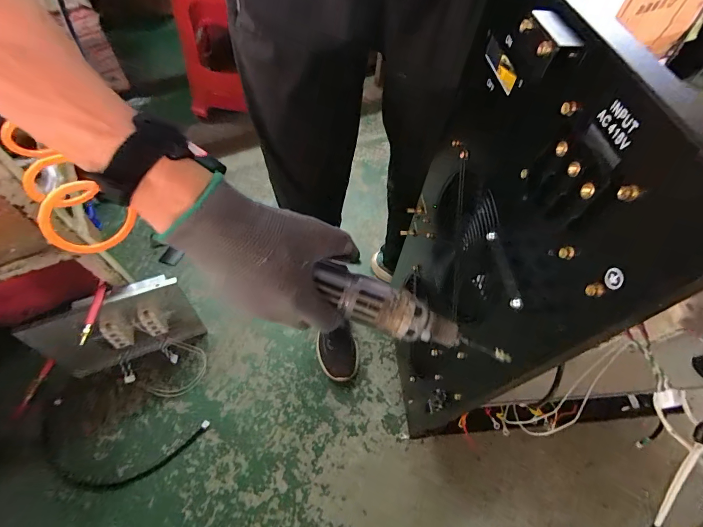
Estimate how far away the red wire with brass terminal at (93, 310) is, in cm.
73.5
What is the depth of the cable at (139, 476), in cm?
79.2
